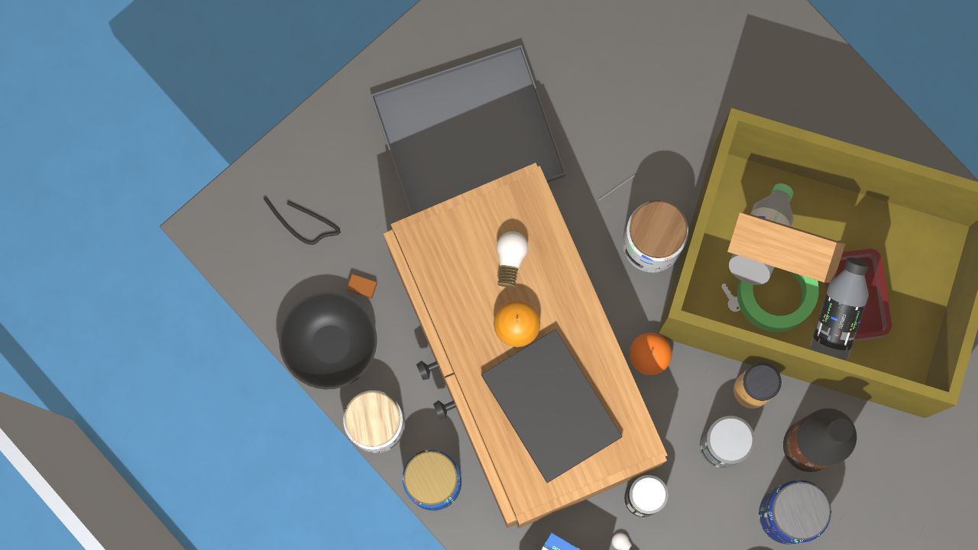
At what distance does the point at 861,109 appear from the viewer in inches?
125.83

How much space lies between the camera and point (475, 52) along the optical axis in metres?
3.213

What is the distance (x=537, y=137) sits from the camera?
3191 millimetres

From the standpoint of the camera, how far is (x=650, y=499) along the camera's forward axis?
298.4 cm

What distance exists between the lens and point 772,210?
3083mm

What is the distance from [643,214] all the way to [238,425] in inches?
44.53

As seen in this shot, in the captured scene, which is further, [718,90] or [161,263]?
[161,263]

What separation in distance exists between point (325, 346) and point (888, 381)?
0.802 m

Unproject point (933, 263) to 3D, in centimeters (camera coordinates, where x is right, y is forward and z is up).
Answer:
(64.2, 316.0, 1.7)

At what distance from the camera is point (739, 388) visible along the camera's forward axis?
3.061m

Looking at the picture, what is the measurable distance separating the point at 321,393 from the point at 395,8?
1.078 m

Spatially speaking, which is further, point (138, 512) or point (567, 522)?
point (138, 512)

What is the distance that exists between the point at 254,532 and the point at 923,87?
1.443 metres

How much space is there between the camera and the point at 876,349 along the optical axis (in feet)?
10.311

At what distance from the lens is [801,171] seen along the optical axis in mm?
3151

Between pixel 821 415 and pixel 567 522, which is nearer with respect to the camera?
pixel 821 415

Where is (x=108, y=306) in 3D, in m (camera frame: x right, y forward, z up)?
(-0.682, 3.920, -0.057)

